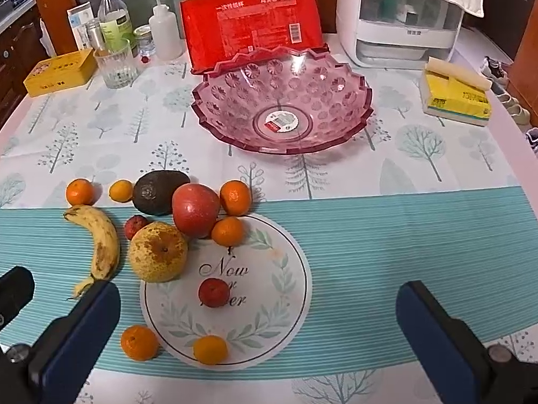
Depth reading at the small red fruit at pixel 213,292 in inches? Close to 13.3 inches.
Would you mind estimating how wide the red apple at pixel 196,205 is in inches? About 2.1 inches.
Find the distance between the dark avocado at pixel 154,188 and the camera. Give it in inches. I'd estimate 15.8 inches.
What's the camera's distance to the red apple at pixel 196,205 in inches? It's about 14.5 inches away.
